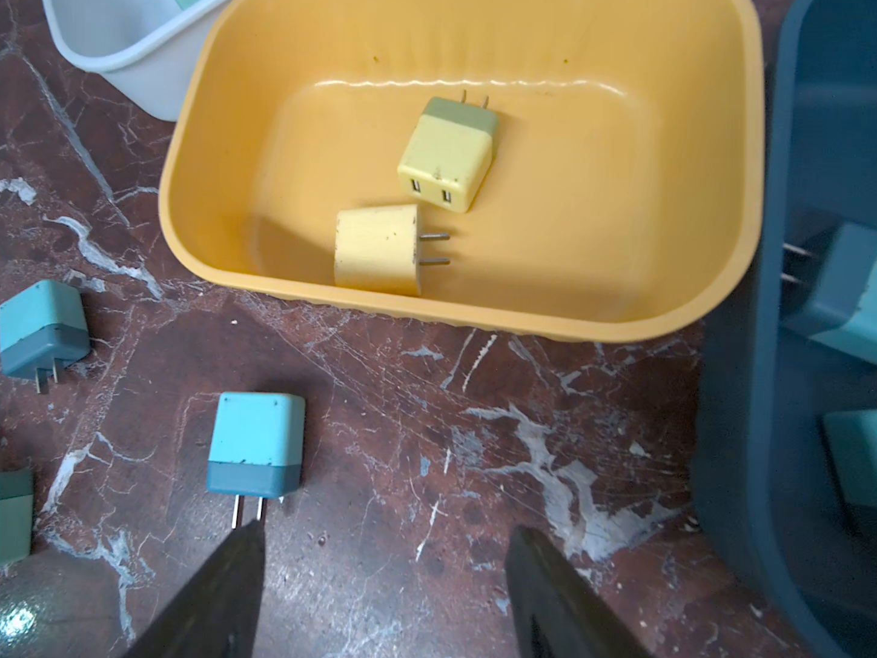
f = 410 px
**In gripper-forward terms, how far away is the dark blue box at (x=739, y=448) from the tips?
(a) 1.7 cm
(b) 0.8 cm
(c) 3.5 cm
(d) 7.3 cm**
(c) 3.5 cm

**How much lateral travel brings the tool tip in line with the yellow box at (x=507, y=22)?
(a) 6.2 cm right
(b) 6.2 cm left**
(a) 6.2 cm right

**Estimate the vertical offset, in the tool frame, from the end-effector axis to the yellow box at (x=507, y=22).
(a) 11.8 cm up
(b) 11.8 cm down**
(a) 11.8 cm up

**Report the depth value at the yellow box at (x=507, y=22).
(a) 9.8 cm
(b) 4.6 cm
(c) 21.0 cm
(d) 2.1 cm**
(c) 21.0 cm

**Does reaching the dark blue box at (x=739, y=448) mean moving the hand left or right?
(a) right
(b) left**
(a) right

